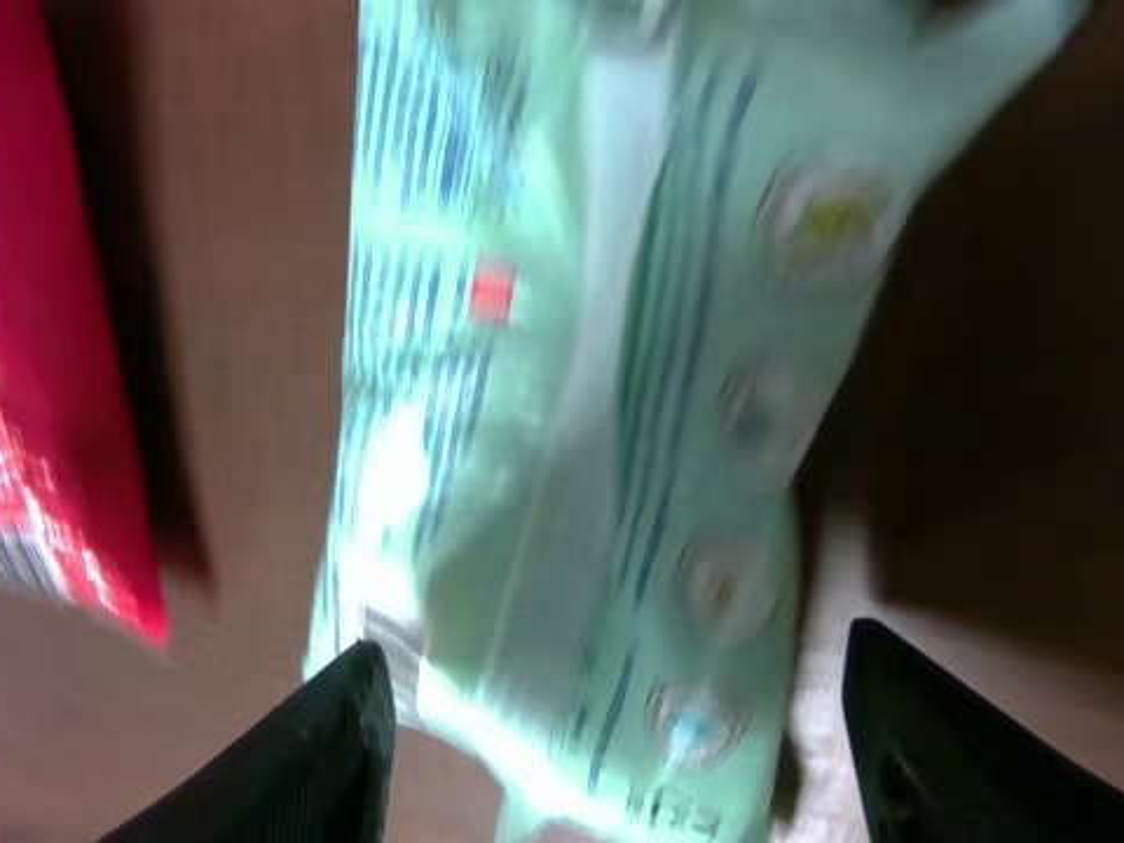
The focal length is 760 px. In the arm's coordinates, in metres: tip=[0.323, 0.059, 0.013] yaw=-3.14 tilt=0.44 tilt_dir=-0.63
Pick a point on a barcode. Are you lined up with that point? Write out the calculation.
Barcode: at (1, 560)
Spot straight below the gripper: (611, 678)
Gap right in the picture ≈ -0.117 m
Gap up in the picture ≈ 0.000 m
Picture right, in the arm's axes = (cos(yaw), sin(yaw)) = (cos(-3.14), sin(-3.14)) = (-1.000, -0.002)
Picture up, in the arm's axes = (-sin(yaw), cos(yaw)) = (0.002, -1.000)
Move = gap right × picture right + gap up × picture up = -0.117 × (-1.000, -0.002) + 0.000 × (0.002, -1.000) = (0.117, 0.000) m
Goal = tip + move = (0.323, 0.059) + (0.117, 0.000) = (0.440, 0.059) m
Distance to move = √(0.117² + 0.000²) = 0.117 m
Lined up (within 0.02 m)? 0.117 ≥ 0.02, so no
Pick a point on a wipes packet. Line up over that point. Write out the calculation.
Wipes packet: at (614, 303)
Spot straight below the gripper: (611, 678)
Gap right in the picture ≈ 0.000 m
Gap up in the picture ≈ 0.048 m
Picture right, in the arm's axes = (cos(yaw), sin(yaw)) = (cos(-3.14), sin(-3.14)) = (-1.000, -0.002)
Picture up, in the arm's axes = (-sin(yaw), cos(yaw)) = (0.002, -1.000)
Move = gap right × picture right + gap up × picture up = 0.000 × (-1.000, -0.002) + 0.048 × (0.002, -1.000) = (0.000, -0.048) m
Goal = tip + move = (0.323, 0.059) + (0.000, -0.048) = (0.323, 0.011) m
Distance to move = √(0.000² + (-0.048)²) = 0.048 m
Lined up already (within 0.02 m)? 0.048 ≥ 0.02, so no
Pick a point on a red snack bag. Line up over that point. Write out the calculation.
Red snack bag: at (1, 481)
Spot straight below the gripper: (611, 678)
Gap right in the picture ≈ -0.110 m
Gap up in the picture ≈ 0.016 m
Picture right, in the arm's axes = (cos(yaw), sin(yaw)) = (cos(-3.14), sin(-3.14)) = (-1.000, -0.002)
Picture up, in the arm's axes = (-sin(yaw), cos(yaw)) = (0.002, -1.000)
Move = gap right × picture right + gap up × picture up = -0.110 × (-1.000, -0.002) + 0.016 × (0.002, -1.000) = (0.110, -0.016) m
Goal = tip + move = (0.323, 0.059) + (0.110, -0.016) = (0.433, 0.043) m
Distance to move = √(0.110² + (-0.016)²) = 0.111 m
Lined up already (within 0.02 m)? 0.111 ≥ 0.02, so no
